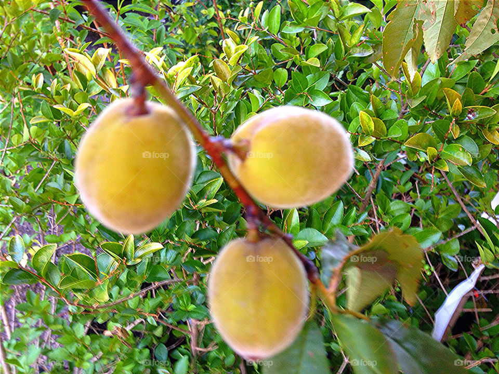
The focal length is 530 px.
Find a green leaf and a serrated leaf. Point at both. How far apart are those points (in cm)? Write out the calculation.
Green leaf: at (393, 256), depth ≈ 23.7 cm
Serrated leaf: at (367, 284), depth ≈ 23.7 cm
Difference across the image ≈ 1.8 cm
Depth difference = 23.7 − 23.7 = 0.0 cm
Straight-line distance = √(difference across the image² + depth difference²) = √(1.8² + 0.0²) = 1.8 cm
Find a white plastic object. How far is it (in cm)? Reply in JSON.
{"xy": [453, 303], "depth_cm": 37.4}
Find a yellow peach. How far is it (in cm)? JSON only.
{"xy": [134, 166], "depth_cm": 19.2}
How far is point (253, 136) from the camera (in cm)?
20.8
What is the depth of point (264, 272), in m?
0.205
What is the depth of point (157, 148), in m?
0.192
